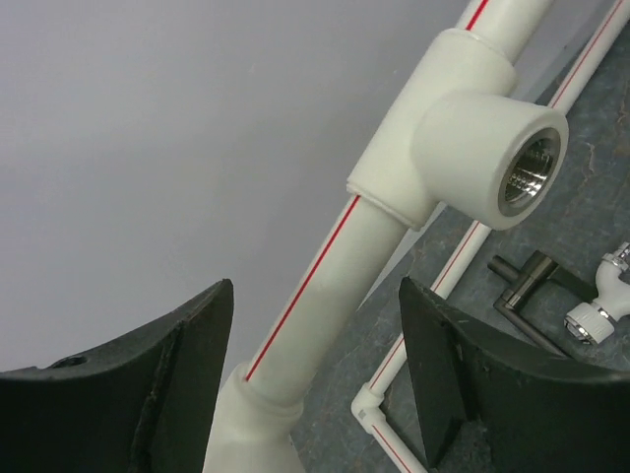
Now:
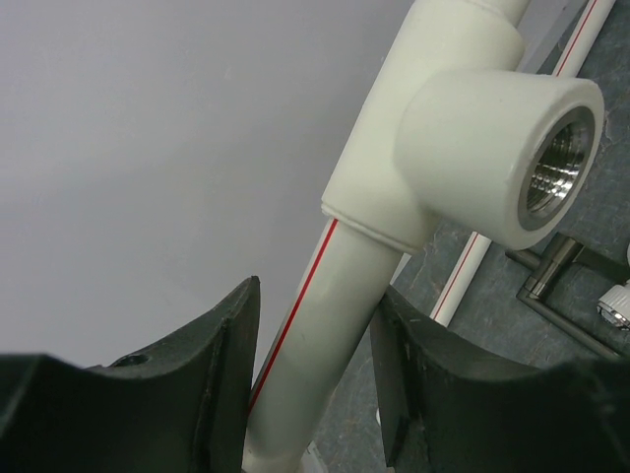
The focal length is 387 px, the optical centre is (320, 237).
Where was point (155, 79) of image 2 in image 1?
[184, 65]
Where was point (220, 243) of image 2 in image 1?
[223, 226]
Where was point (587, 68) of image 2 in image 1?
[580, 103]
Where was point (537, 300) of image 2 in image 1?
[512, 310]
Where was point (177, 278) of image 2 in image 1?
[178, 254]
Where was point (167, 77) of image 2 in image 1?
[196, 64]
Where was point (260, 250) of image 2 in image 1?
[259, 238]
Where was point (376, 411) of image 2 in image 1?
[351, 403]
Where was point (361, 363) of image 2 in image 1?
[342, 356]
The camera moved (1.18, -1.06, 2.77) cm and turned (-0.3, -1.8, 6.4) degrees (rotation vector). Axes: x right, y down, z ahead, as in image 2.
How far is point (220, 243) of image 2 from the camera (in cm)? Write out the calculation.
In image 1: (223, 226)
Lens distortion: small
With the camera's turn undone = (223, 226) rotated by (0.3, 1.8, -6.4) degrees = (235, 234)
Disparity in x = 235 - 220 = 15 px
Pixels from centre = 235 - 320 = -85 px
Depth = (focal length * move right - pixels from centre * move ahead) / disparity = (387 * 1.18 - (-85) * 2.77) / 15 = (456.66 - (-235.45)) / 15 = 692.11 / 15 = 46.1 cm
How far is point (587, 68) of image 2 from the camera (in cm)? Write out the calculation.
In image 1: (580, 103)
Lens distortion: small
With the camera's turn undone = (580, 103) rotated by (0.3, 1.8, -6.4) degrees = (581, 68)
Disparity in x = 581 - 587 = -6 px, too small to triangulate
Depth: about 44.7 cm
